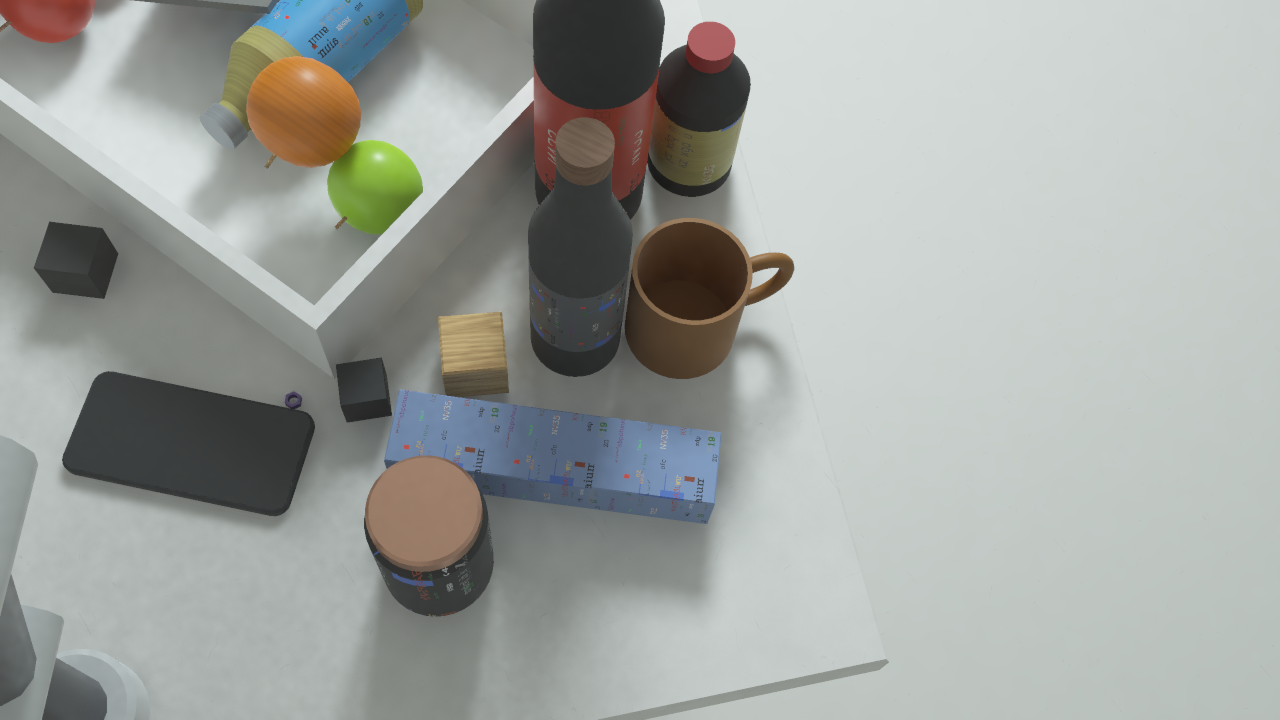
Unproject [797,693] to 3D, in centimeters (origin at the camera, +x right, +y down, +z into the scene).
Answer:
(18.9, 39.9, 154.7)

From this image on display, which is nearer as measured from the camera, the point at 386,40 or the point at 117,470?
the point at 117,470

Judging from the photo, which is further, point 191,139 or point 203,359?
point 191,139

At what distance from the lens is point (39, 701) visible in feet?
1.988

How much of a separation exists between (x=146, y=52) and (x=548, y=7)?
0.370 m

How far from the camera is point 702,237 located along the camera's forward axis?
0.825 meters

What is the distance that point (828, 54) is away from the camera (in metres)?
1.936

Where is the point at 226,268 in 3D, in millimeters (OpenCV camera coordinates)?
(-254, -56, 793)

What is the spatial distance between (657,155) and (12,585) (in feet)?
1.762

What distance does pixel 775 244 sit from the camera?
1.797m

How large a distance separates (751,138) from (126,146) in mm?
1112

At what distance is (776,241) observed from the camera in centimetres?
179.9

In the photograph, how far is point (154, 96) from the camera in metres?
0.915

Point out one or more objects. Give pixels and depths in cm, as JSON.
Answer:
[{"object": "jar", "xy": [430, 535], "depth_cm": 68.6}, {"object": "phone", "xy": [190, 443], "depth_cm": 80.7}]

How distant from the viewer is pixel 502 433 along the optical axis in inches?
31.04

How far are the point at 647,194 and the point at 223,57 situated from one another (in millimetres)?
323

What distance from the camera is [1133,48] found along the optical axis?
1.980 meters
